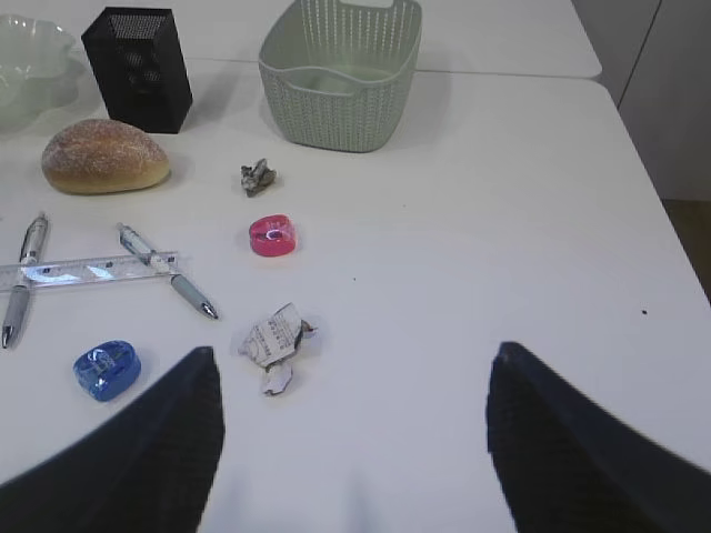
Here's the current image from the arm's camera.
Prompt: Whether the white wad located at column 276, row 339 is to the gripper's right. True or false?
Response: False

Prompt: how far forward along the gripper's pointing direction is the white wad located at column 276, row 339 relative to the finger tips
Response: Around 24.1 cm

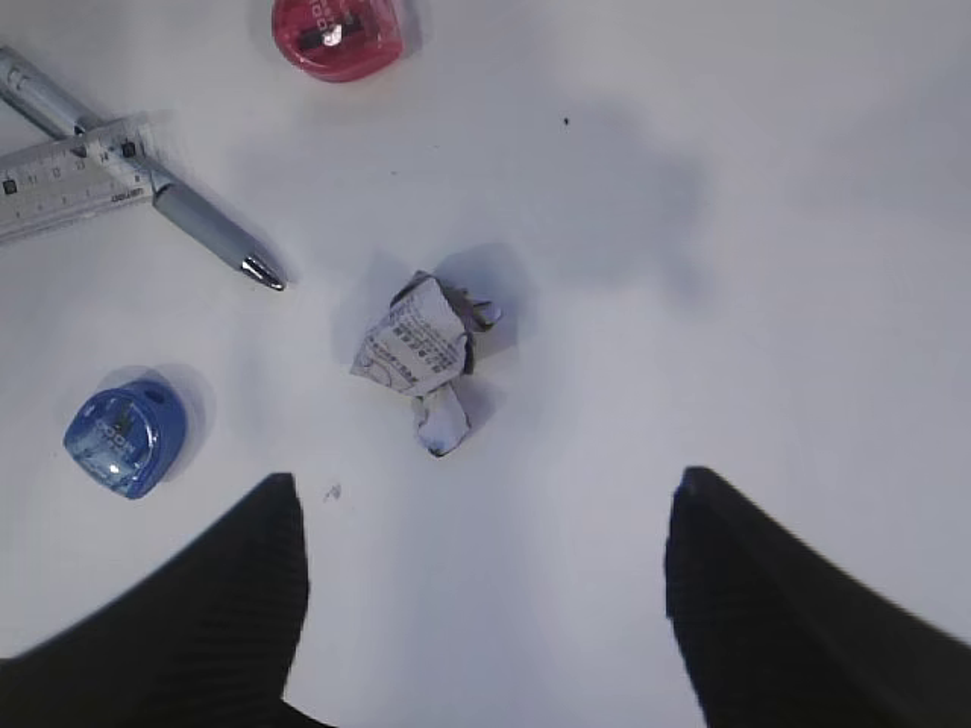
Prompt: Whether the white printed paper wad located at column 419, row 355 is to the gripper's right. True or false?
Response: False

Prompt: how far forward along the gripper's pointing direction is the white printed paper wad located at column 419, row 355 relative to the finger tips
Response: Around 13.3 cm

